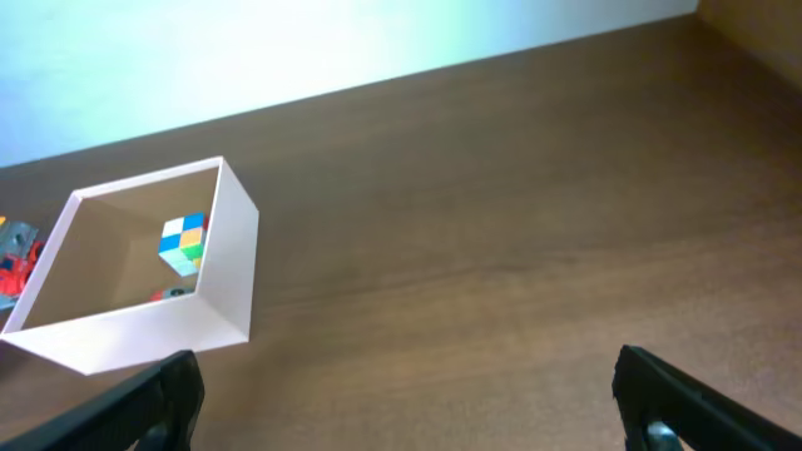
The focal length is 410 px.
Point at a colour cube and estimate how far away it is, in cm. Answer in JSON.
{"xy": [182, 233], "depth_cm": 47.2}
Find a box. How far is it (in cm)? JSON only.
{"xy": [88, 321], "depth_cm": 35.6}
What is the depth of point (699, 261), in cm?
40.4
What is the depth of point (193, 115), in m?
0.712
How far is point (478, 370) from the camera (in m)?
0.374
